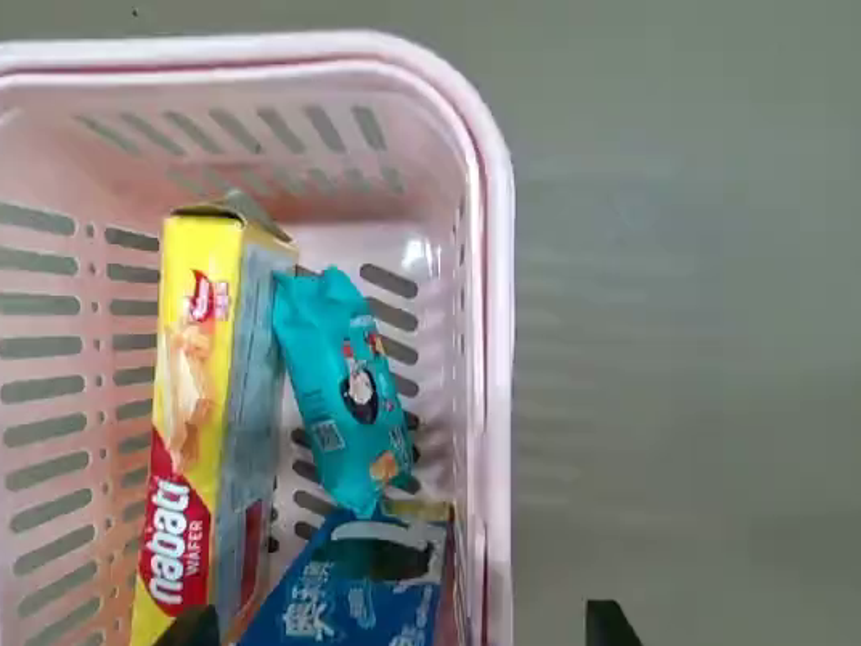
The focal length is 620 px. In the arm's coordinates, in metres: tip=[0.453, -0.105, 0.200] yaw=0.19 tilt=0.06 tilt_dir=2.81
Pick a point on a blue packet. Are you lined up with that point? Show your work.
Blue packet: at (323, 325)
Spot straight below the gripper: (446, 455)
Offset right in the picture ≈ -0.056 m
Offset up in the picture ≈ 0.072 m
Picture right, in the arm's axes = (cos(yaw), sin(yaw)) = (cos(0.19), sin(0.19)) = (0.982, 0.189)
Picture up, in the arm's axes = (-sin(yaw), cos(yaw)) = (-0.189, 0.982)
Move = offset right × picture right + offset up × picture up = -0.056 × (0.982, 0.189) + 0.072 × (-0.189, 0.982) = (-0.069, 0.060) m
New position = tip + move = (0.453, -0.105) + (-0.069, 0.060) = (0.384, -0.045) m
Distance to move = √((-0.069)² + 0.060²) = 0.091 m
Lined up (within 0.02 m)? 0.091 ≥ 0.02, so no
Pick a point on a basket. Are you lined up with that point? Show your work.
Basket: at (63, 145)
Spot straight below the gripper: (446, 455)
Offset right in the picture ≈ -0.137 m
Offset up in the picture ≈ 0.139 m
Picture right, in the arm's axes = (cos(yaw), sin(yaw)) = (cos(0.19), sin(0.19)) = (0.982, 0.189)
Picture up, in the arm's axes = (-sin(yaw), cos(yaw)) = (-0.189, 0.982)
Move = offset right × picture right + offset up × picture up = -0.137 × (0.982, 0.189) + 0.139 × (-0.189, 0.982) = (-0.161, 0.111) m
New position = tip + move = (0.453, -0.105) + (-0.161, 0.111) = (0.292, 0.006) m
Distance to move = √((-0.161)² + 0.111²) = 0.196 m
Lined up (within 0.02 m)? 0.196 ≥ 0.02, so no
